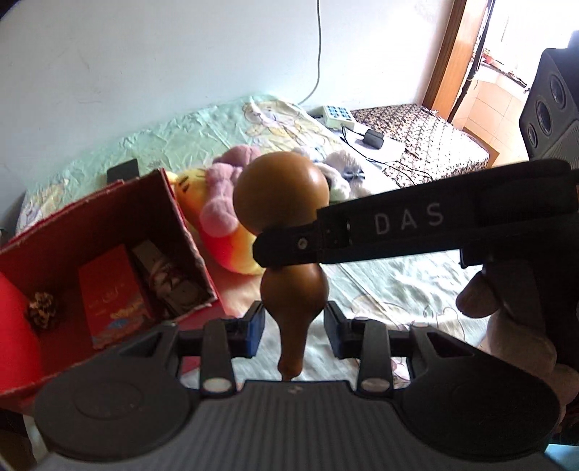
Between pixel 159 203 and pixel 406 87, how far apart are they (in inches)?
49.17

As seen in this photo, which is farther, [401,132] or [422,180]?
[401,132]

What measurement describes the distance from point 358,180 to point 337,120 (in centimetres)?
48.2

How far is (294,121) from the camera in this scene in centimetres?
62.1

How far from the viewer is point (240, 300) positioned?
321mm

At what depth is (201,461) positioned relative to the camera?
0.035 m

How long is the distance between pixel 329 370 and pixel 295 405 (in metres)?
0.251

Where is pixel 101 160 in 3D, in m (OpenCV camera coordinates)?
(-0.461, -0.189, 0.488)

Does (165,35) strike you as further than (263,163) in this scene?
Yes

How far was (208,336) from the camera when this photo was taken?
3.38 inches

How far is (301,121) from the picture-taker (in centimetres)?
62.3

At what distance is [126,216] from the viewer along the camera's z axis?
29.7 centimetres

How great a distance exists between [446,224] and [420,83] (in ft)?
4.755

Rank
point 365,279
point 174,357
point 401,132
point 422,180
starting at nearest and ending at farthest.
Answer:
point 174,357 < point 365,279 < point 422,180 < point 401,132

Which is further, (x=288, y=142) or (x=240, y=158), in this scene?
(x=288, y=142)

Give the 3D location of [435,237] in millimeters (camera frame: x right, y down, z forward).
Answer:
(35, -1, 62)

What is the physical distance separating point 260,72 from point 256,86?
1.72 inches

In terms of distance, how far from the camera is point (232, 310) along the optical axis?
31.2cm

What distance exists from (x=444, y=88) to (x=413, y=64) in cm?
30.8

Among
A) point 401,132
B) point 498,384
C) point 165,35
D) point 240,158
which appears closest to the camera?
point 498,384

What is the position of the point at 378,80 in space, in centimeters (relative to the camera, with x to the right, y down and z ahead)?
(33.4, -67.2, 95.0)

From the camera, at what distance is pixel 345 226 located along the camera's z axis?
0.080 m

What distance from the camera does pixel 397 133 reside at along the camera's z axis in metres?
0.922
